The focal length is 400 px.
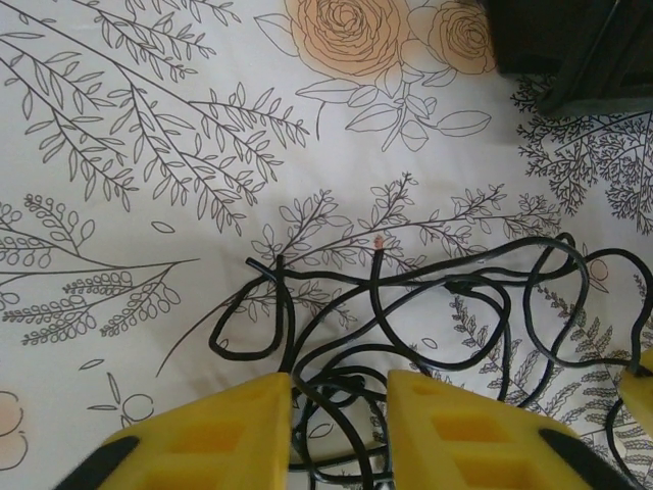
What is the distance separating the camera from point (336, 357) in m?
0.11

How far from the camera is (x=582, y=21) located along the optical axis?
9.0cm

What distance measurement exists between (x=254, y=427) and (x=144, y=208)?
2.47 inches

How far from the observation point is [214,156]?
107 millimetres

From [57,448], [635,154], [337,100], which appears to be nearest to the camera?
[57,448]

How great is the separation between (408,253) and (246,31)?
7.9 centimetres

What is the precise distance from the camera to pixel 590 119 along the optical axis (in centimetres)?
14.1

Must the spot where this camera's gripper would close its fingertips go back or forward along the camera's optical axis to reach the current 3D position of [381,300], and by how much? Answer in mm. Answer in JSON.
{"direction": "forward", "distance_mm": 19}

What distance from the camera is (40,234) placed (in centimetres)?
9.4

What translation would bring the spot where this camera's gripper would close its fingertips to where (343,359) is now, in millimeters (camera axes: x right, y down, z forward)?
(2, -3, 15)

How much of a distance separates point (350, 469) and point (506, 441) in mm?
57

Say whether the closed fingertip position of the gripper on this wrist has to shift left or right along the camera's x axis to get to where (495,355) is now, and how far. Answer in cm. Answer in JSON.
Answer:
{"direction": "right", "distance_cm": 4.8}

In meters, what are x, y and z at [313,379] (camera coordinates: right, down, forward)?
(-0.004, 0.035, 0.105)

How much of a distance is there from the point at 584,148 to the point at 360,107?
8.3 centimetres

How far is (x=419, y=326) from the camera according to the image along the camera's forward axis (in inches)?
4.53

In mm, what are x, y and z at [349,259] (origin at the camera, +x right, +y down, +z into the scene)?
(5, 4, 112)

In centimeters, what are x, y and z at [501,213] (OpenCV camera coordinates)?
(5.5, -1.0, 12.7)

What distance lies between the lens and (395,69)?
12.4 cm

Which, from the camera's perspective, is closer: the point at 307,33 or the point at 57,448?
the point at 57,448

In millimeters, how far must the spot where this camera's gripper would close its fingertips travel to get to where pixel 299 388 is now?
14

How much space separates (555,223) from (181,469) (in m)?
0.13

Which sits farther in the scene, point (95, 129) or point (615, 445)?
point (615, 445)

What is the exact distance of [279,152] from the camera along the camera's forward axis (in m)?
0.11

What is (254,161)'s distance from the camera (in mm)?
109

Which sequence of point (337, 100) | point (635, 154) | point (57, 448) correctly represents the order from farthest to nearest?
point (635, 154)
point (337, 100)
point (57, 448)

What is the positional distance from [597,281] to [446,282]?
0.188 ft

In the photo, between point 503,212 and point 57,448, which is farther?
point 503,212
